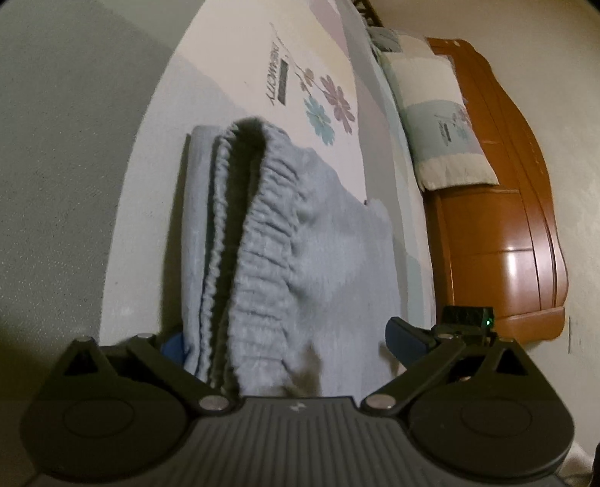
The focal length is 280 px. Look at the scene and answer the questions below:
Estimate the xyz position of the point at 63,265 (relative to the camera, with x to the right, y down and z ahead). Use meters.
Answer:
(-0.091, 0.008, 0.081)

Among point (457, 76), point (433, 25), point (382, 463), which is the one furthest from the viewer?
point (433, 25)

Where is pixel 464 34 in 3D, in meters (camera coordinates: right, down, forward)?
(1.209, -1.557, 1.399)

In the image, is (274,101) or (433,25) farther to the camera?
(433,25)

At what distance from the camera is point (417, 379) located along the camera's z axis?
69 mm

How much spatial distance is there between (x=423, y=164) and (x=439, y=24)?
1651mm

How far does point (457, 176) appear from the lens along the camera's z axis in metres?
0.92

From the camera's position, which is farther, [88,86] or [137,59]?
[137,59]

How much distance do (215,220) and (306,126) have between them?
0.666 ft

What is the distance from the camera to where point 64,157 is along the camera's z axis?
8.4 cm

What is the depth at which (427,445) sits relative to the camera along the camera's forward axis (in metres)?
0.04

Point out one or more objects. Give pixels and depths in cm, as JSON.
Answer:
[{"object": "bed", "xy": [239, 72], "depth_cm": 19.6}]

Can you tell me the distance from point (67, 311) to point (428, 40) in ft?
6.42

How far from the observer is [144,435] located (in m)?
0.04

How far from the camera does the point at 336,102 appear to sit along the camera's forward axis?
38.7cm

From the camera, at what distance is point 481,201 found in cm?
98.5

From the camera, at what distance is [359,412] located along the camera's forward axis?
0.188 feet

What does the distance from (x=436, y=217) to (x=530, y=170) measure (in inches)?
22.02
